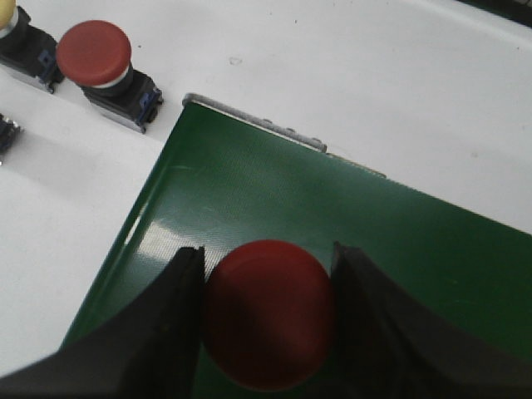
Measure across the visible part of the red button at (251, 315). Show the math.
Real size ~ 3.7 cm
Endpoints: (202, 315), (333, 315)
Apparent size = 333 - 202 = 131 px
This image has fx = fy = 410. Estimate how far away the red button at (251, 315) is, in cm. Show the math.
Distance from the camera = focal length * real size / apparent size = 410 * 3.7 / 131 = 11.6 cm
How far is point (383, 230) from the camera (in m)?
0.199
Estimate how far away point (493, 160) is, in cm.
28.5
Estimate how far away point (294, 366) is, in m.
0.108
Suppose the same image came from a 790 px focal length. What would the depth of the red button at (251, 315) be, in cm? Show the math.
Distance from the camera = focal length * real size / apparent size = 790 * 3.7 / 131 = 22.3 cm
